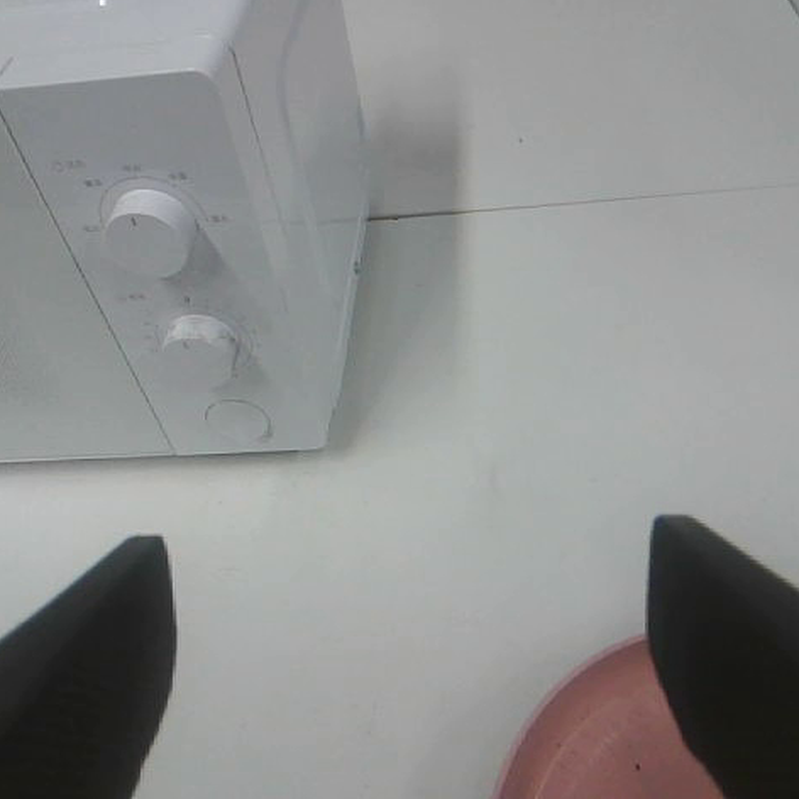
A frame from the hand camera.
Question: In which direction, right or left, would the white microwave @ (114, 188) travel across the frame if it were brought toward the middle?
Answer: right

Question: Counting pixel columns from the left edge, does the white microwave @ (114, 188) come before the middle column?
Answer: yes

